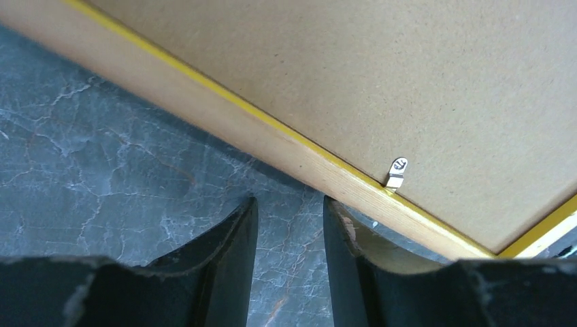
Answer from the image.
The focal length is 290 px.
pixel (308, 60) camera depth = 11.2 centimeters
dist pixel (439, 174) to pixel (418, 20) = 7.7 centimeters
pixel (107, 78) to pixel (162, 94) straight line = 1.9 centimeters
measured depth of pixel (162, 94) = 10.6 centimeters
